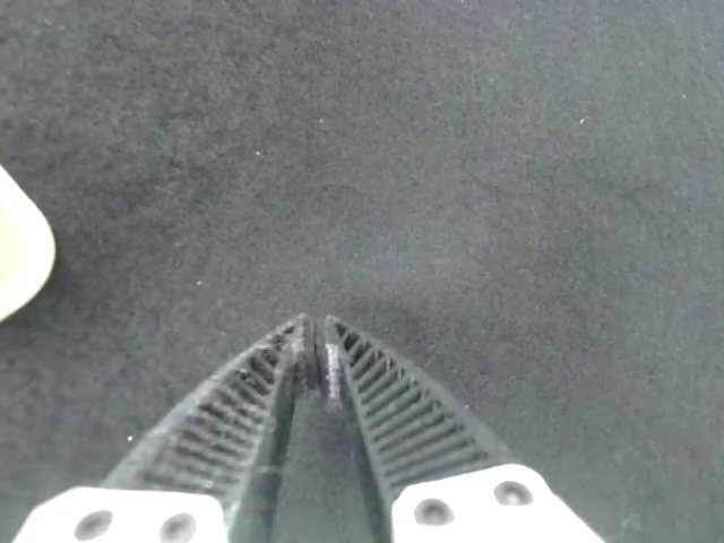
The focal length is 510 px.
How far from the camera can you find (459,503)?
0.07 meters

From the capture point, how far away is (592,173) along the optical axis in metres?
0.18

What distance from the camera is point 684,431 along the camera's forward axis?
0.559 ft

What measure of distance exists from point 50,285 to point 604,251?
173 millimetres

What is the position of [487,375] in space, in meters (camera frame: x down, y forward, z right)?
(0.035, 0.161, 0.041)

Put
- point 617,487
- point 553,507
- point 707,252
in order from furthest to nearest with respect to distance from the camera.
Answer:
point 707,252, point 617,487, point 553,507

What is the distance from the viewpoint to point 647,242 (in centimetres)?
18.0

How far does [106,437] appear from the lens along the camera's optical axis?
13.7 centimetres

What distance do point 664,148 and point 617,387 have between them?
0.09 metres

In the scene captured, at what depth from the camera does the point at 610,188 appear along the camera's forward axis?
0.596ft

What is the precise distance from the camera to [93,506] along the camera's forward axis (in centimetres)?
7.1

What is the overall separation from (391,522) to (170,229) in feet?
0.35

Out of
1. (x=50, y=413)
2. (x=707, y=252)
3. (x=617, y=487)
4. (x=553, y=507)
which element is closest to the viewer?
(x=553, y=507)

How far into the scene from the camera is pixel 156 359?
0.14 m

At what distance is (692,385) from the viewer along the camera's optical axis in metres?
0.17

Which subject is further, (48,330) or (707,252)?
(707,252)

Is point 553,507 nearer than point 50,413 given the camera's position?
Yes

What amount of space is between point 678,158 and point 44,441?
0.734 ft

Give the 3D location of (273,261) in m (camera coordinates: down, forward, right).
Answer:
(0.000, 0.154, -0.025)

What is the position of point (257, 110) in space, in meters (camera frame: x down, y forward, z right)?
(-0.048, 0.162, -0.031)

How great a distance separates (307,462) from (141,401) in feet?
0.16

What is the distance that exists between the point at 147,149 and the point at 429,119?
0.09 meters

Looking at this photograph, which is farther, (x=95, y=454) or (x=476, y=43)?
(x=476, y=43)
